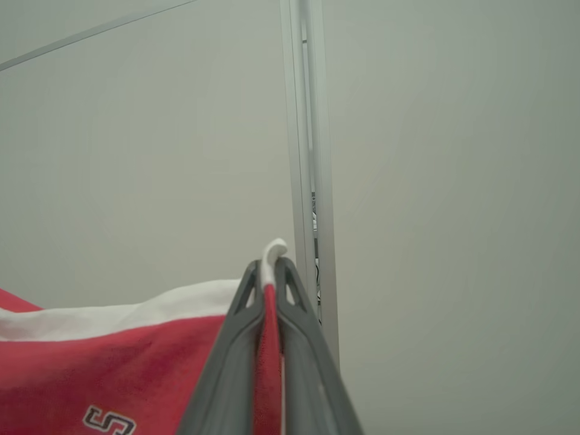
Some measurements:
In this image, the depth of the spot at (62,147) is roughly 0.74 metres.
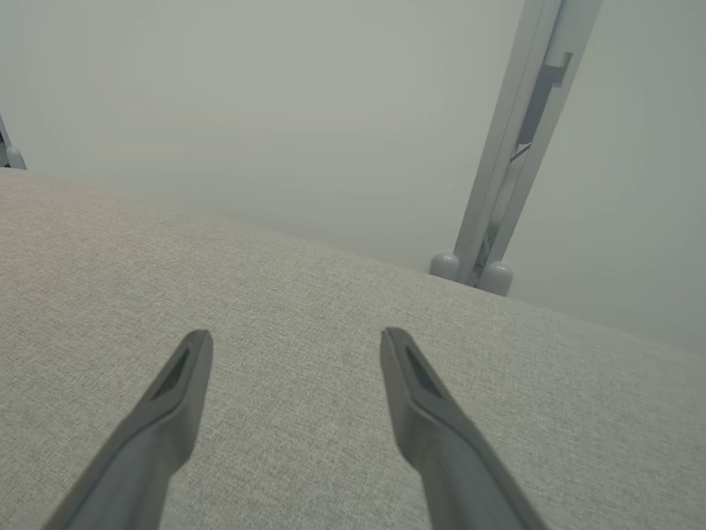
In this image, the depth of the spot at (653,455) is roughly 0.22 metres.
